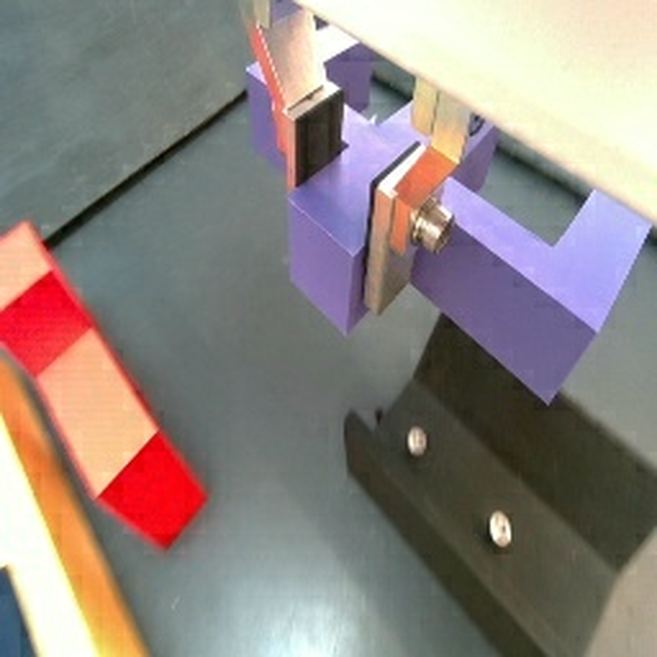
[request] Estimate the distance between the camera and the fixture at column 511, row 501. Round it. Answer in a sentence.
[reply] By my estimate, the fixture at column 511, row 501 is 20 centimeters from the camera.
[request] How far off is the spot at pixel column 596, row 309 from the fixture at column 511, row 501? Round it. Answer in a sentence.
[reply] As the crow flies, the fixture at column 511, row 501 to the spot at pixel column 596, row 309 is 11 centimeters.
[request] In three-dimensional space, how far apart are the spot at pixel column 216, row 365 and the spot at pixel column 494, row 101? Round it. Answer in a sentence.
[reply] The segment joining the spot at pixel column 216, row 365 and the spot at pixel column 494, row 101 has a length of 22 centimeters.
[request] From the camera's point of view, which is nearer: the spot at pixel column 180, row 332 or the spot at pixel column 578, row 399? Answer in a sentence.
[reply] From the camera's viewpoint, the closer of the spot at pixel column 180, row 332 and the spot at pixel column 578, row 399 is the spot at pixel column 578, row 399.
